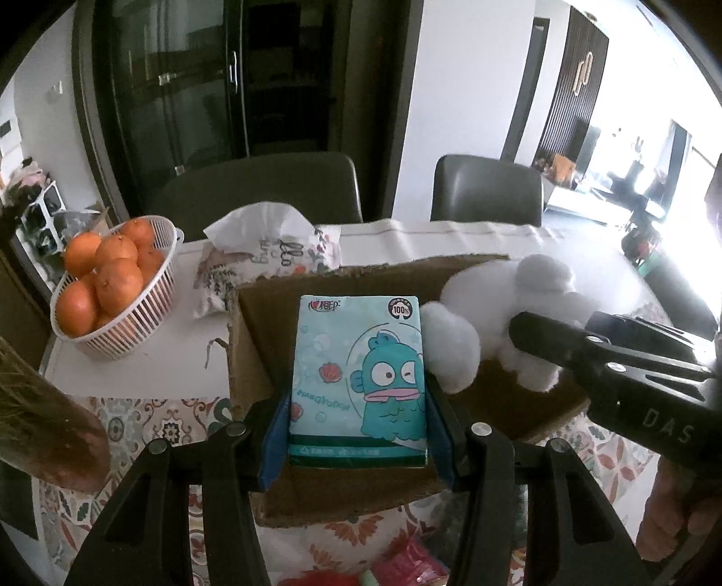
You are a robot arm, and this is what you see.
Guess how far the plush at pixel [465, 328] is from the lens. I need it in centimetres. 11.8 cm
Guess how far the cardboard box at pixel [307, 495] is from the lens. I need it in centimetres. 21.0 cm
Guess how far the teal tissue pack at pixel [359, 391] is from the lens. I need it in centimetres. 9.9 cm
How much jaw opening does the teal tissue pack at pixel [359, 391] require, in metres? 0.050 m
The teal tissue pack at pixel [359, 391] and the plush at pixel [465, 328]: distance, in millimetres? 55 mm
